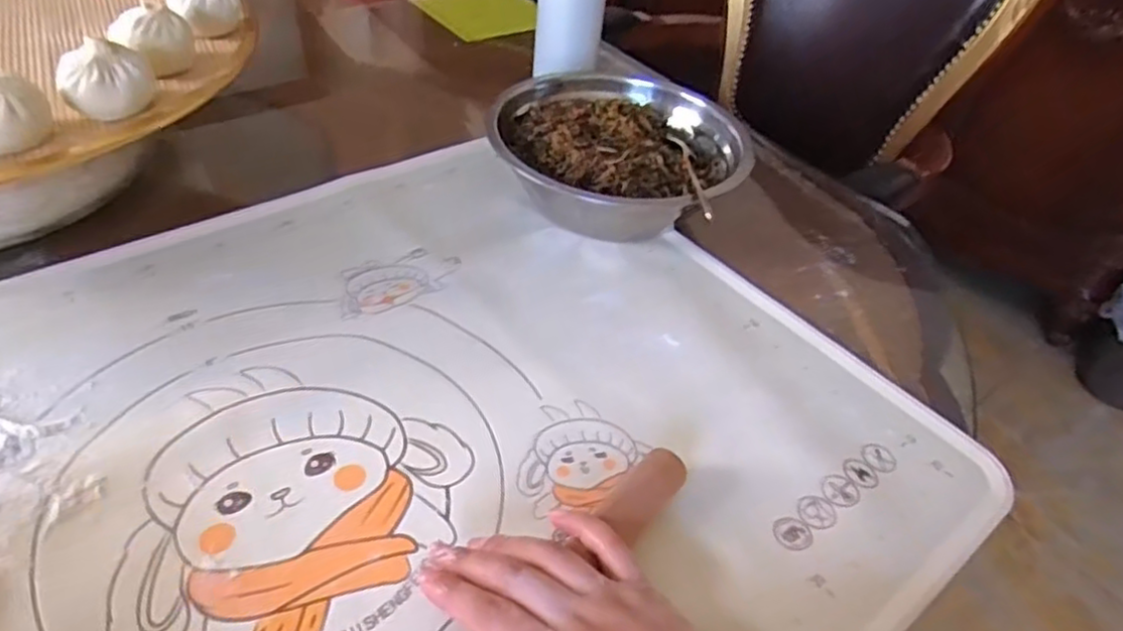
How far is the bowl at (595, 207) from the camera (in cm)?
57.5
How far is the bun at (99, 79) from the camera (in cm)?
39.1
